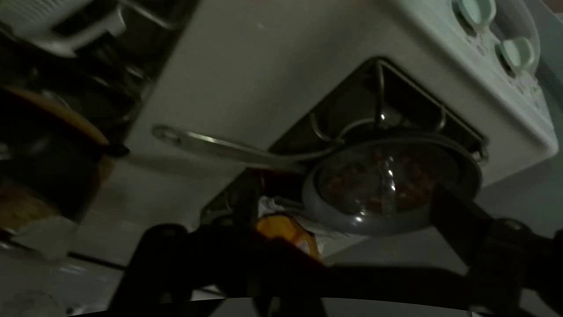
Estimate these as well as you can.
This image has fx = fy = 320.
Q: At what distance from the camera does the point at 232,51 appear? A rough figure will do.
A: 34cm
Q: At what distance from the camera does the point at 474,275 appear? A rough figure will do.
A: 8cm
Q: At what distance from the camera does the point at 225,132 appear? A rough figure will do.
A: 44cm
